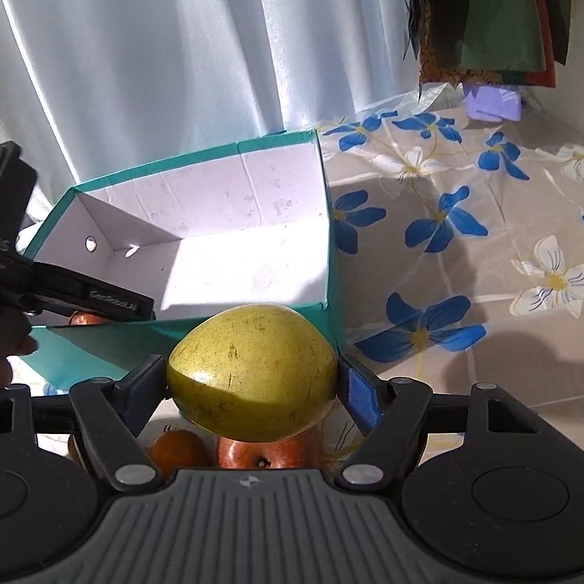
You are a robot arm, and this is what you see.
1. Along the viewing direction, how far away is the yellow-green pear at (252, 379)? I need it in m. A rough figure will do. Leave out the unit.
0.11
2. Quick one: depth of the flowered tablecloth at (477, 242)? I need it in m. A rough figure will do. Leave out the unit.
0.33
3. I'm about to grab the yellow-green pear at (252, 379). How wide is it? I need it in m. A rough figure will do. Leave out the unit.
0.06
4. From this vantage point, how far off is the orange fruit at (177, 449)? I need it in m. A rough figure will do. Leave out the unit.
0.24
